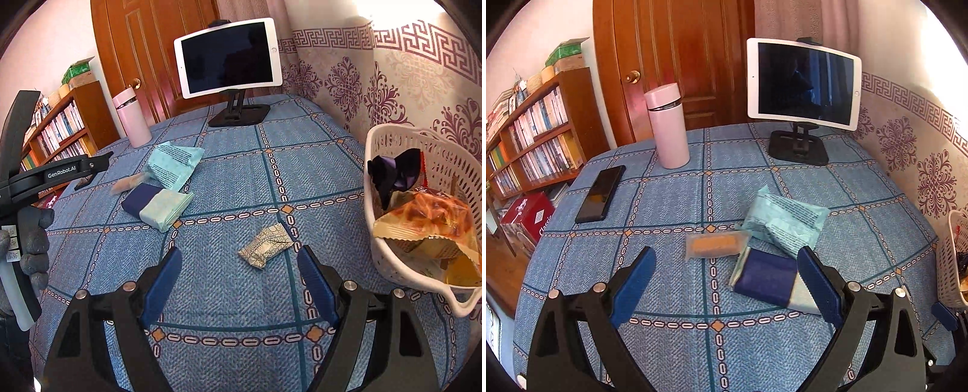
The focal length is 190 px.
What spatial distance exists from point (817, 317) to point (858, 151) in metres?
0.415

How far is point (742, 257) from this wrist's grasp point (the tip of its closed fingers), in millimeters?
79

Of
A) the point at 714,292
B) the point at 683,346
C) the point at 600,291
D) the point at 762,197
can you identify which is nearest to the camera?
the point at 600,291

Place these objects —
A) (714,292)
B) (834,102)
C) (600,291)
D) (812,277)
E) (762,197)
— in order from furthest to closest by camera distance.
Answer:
(834,102) → (762,197) → (714,292) → (812,277) → (600,291)

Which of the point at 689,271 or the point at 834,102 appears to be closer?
the point at 689,271

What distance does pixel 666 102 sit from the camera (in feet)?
0.902

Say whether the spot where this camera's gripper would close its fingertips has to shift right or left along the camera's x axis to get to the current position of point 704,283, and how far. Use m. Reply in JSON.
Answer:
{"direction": "left", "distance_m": 0.023}

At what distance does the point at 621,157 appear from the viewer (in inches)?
17.00

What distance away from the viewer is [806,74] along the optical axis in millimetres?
268

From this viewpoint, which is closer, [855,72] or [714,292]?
[714,292]

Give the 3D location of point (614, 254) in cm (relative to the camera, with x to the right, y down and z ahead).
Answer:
(-15.7, 8.0, 22.0)

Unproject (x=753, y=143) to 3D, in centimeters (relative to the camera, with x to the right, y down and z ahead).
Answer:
(6.7, -12.9, 42.7)

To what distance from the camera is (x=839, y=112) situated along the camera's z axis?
0.962 ft

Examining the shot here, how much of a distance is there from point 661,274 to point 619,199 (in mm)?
183

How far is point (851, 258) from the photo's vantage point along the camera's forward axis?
193 mm

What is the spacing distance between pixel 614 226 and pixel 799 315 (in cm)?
28.7

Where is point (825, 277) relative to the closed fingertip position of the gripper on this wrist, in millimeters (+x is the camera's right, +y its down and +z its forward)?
(49, 4, -57)

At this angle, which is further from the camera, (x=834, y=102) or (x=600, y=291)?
(x=834, y=102)

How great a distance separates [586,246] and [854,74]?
578 millimetres

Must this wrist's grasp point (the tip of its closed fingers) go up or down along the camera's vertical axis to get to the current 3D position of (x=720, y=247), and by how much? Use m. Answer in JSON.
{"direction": "down", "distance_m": 0.021}

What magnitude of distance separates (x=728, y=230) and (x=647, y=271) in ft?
0.525

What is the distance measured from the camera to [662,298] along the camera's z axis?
17.8 centimetres

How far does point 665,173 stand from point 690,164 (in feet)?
0.176

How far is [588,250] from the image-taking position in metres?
0.221

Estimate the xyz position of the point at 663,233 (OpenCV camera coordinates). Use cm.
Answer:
(-8.7, 4.9, 24.6)

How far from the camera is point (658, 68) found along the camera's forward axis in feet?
2.282

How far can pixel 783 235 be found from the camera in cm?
20.6
